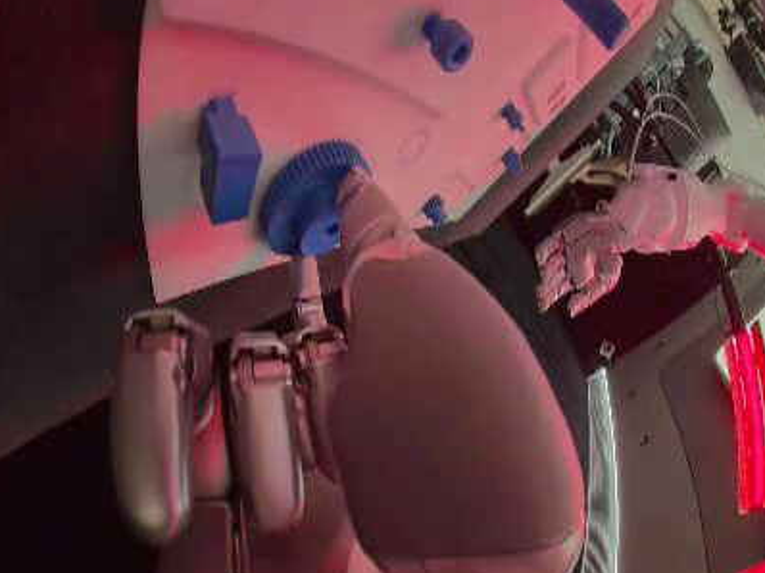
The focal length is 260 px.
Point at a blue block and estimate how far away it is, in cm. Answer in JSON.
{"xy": [229, 149], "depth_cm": 5.2}
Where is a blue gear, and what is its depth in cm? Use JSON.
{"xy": [291, 210], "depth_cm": 11.3}
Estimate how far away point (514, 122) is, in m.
0.169
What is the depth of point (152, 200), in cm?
6.2
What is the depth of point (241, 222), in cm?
10.2
